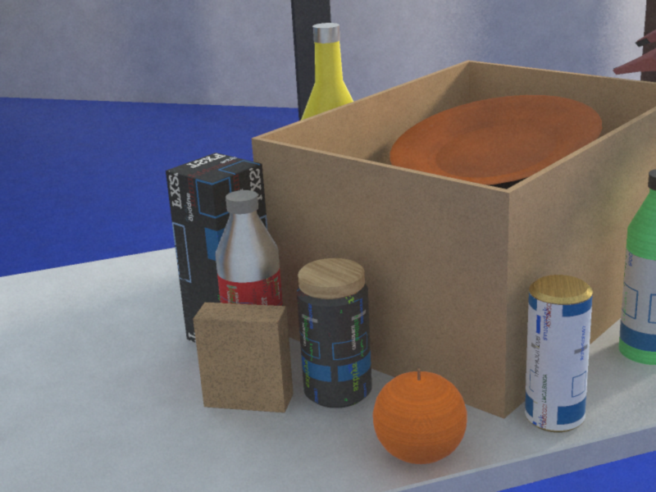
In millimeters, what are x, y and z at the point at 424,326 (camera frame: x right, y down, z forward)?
(91, 76, 905)

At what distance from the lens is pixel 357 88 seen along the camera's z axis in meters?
4.43

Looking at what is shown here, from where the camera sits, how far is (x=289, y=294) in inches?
40.08

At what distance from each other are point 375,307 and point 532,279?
6.38 inches

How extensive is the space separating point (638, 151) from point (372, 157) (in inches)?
11.95

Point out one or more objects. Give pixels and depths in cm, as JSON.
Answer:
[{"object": "box", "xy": [243, 357], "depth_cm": 89.0}, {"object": "jar", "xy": [334, 332], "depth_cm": 87.0}]

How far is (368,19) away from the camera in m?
4.29

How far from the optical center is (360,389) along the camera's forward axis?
35.55 inches

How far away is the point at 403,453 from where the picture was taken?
0.80m

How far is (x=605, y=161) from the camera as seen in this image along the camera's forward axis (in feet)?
3.03

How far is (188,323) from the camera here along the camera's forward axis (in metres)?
1.04

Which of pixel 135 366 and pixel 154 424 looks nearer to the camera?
pixel 154 424

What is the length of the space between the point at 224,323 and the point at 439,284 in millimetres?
200

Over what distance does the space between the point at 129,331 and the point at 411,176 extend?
402 mm

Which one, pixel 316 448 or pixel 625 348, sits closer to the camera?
pixel 316 448

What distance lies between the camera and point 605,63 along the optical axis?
4.03 m

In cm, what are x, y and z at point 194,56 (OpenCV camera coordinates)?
(-64.3, -91.6, 463.2)

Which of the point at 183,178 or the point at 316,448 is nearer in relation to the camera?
the point at 316,448
